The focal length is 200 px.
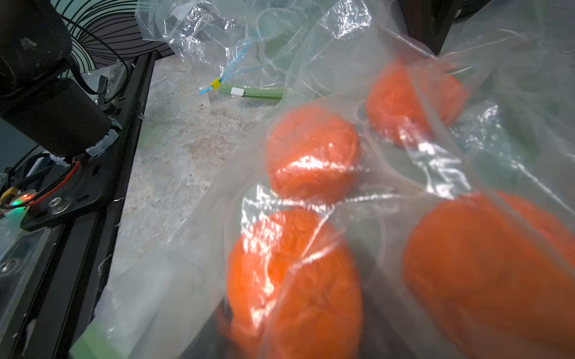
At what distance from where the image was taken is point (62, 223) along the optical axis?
175mm

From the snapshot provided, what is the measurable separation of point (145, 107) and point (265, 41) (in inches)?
7.52

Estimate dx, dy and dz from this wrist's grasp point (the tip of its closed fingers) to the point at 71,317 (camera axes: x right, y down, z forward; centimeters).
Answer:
(-14.3, 3.3, 3.4)

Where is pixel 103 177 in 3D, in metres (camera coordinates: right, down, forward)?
(-0.181, 0.000, 0.192)

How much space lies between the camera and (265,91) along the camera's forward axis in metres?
0.240

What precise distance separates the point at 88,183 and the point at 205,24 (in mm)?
236

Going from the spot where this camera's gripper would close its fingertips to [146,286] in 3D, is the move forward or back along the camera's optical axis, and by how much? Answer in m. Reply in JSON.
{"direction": "forward", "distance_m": 0.036}

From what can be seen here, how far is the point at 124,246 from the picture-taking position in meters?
0.156

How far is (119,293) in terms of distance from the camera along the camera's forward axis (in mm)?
132

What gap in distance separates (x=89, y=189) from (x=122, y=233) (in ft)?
0.198

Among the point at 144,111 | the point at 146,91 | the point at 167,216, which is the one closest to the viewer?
the point at 167,216

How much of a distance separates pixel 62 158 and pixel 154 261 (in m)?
0.168

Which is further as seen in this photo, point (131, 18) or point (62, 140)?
point (131, 18)

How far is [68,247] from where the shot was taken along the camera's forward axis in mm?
162

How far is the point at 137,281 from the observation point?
0.135 metres

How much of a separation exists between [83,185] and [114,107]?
0.134 metres

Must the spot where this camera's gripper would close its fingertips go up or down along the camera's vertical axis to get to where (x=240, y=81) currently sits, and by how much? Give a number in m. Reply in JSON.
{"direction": "up", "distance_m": 0.163}

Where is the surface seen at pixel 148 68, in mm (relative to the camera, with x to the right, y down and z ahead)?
(-269, -190, 375)

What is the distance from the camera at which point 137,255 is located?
5.95 inches

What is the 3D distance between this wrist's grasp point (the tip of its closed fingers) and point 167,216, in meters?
0.130

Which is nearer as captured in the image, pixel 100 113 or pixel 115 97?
pixel 100 113

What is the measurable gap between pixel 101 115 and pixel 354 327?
0.294 m

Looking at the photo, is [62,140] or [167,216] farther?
[62,140]

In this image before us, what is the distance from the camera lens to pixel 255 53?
0.249m

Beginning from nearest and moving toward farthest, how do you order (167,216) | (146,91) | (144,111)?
1. (167,216)
2. (144,111)
3. (146,91)

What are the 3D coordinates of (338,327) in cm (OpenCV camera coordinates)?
(1.5, 4.5, 6.5)

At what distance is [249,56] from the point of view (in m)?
0.251
